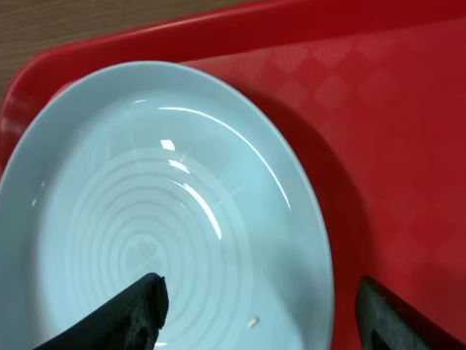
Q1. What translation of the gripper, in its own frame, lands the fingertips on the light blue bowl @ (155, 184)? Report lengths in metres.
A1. left: 0.051; up: 0.000; forward: 0.070

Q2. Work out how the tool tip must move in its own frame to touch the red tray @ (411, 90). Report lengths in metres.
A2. right: 0.058; up: 0.050; forward: 0.050

